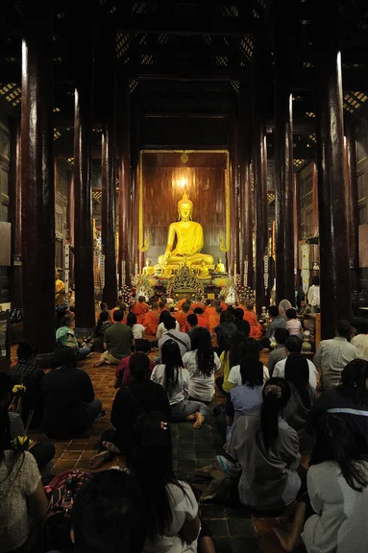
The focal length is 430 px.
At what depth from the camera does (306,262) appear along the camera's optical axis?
1510 cm

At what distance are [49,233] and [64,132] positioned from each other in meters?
11.4

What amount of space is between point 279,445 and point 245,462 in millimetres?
232

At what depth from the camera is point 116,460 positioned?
3.59m

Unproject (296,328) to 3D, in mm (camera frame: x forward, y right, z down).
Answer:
(6621, 1734, 808)

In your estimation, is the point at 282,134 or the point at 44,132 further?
the point at 282,134

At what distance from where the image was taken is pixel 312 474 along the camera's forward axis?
197 centimetres

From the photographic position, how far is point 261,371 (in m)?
3.30

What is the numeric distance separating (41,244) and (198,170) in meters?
16.1

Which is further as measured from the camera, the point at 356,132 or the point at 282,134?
the point at 356,132

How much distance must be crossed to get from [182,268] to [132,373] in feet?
40.3

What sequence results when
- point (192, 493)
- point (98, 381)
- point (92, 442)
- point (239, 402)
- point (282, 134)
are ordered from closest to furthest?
point (192, 493), point (239, 402), point (92, 442), point (98, 381), point (282, 134)

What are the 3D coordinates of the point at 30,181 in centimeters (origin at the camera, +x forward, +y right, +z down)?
(650, -233, -144)

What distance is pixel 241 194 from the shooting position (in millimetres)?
16536

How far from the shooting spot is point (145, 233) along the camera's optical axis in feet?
69.4

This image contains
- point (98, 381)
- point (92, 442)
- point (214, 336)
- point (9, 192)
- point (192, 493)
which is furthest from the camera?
point (9, 192)

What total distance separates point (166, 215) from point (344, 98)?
10.0 m

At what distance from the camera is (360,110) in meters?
13.8

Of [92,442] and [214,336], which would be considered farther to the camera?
[214,336]

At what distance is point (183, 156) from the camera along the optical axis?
67.3ft

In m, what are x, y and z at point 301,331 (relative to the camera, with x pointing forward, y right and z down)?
(7.09, 1.94, 0.91)

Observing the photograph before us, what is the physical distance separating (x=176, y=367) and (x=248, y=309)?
5.14 meters

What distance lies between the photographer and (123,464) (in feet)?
11.4
